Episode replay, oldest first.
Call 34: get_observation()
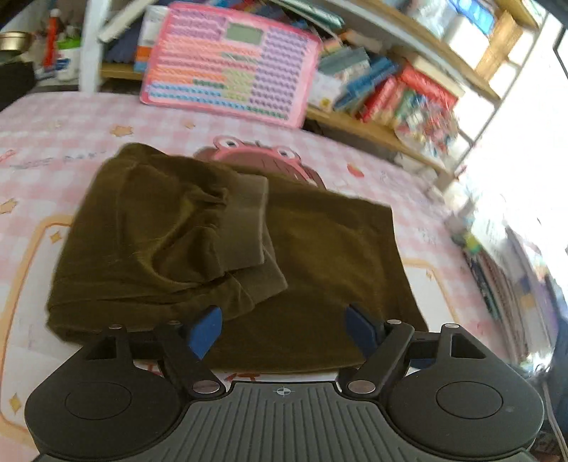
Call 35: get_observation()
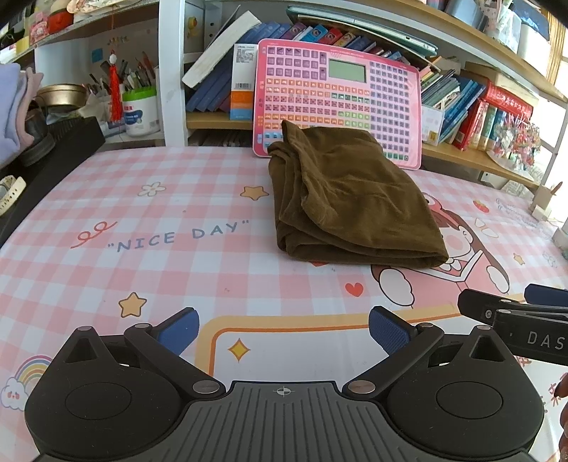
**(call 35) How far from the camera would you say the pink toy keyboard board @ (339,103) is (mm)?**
394 mm.

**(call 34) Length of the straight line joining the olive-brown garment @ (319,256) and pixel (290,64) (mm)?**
392 mm.

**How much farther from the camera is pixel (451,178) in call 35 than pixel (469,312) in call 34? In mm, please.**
127 mm.

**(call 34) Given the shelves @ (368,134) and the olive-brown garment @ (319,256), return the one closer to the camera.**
The olive-brown garment.

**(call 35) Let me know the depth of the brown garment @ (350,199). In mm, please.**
237 mm.

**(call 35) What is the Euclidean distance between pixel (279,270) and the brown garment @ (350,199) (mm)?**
92 mm.

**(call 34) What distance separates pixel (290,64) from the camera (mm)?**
425 mm.

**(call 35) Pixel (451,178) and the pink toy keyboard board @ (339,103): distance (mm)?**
278 mm.

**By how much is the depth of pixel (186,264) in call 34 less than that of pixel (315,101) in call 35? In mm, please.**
211 mm.

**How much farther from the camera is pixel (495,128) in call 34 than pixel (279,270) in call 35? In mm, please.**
258 mm.

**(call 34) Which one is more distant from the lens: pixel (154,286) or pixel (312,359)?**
Pixel (312,359).

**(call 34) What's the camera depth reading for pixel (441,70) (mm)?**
472 mm.

